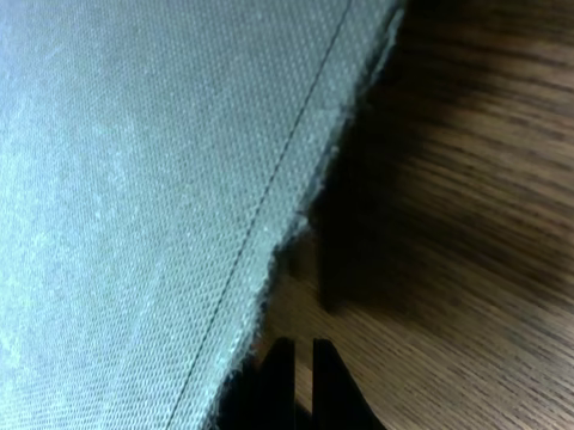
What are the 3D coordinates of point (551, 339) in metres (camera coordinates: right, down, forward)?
(0.047, 0.022, 0.067)

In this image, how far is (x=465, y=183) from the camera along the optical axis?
0.224 feet

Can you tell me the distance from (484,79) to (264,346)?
0.343 feet

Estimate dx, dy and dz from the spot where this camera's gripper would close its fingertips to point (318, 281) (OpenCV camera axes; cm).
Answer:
(0.4, -1.7, 0.8)

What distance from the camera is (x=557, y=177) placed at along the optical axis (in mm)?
58

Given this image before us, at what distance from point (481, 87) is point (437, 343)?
0.054 metres

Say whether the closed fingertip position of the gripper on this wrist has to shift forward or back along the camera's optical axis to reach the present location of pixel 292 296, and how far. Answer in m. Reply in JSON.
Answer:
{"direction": "forward", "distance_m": 0.018}

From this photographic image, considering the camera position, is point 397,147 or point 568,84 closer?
point 568,84

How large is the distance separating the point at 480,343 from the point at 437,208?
1.15 inches

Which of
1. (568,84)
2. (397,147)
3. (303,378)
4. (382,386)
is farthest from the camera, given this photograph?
(303,378)

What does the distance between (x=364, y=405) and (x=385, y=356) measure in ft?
0.119

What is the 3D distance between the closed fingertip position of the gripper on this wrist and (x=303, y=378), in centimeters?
3.2

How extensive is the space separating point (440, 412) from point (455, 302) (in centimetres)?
3.1

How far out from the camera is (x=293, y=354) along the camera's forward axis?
83 mm

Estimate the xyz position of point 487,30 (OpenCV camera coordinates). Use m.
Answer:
(0.031, -0.029, 0.059)

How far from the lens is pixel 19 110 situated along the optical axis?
11.1 centimetres

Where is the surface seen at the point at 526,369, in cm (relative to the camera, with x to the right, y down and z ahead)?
(4.6, 3.0, 7.2)

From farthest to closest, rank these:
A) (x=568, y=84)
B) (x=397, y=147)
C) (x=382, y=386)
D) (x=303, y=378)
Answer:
(x=303, y=378), (x=382, y=386), (x=397, y=147), (x=568, y=84)

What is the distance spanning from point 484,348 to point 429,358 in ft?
0.046

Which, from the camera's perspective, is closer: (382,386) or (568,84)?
(568,84)

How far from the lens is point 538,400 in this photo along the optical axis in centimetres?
7.2

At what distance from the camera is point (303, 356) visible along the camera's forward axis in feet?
0.390

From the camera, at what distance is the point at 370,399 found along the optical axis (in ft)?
0.344

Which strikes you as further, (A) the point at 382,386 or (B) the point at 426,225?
(A) the point at 382,386

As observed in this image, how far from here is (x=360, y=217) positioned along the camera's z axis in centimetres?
8.7

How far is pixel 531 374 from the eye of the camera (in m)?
0.071
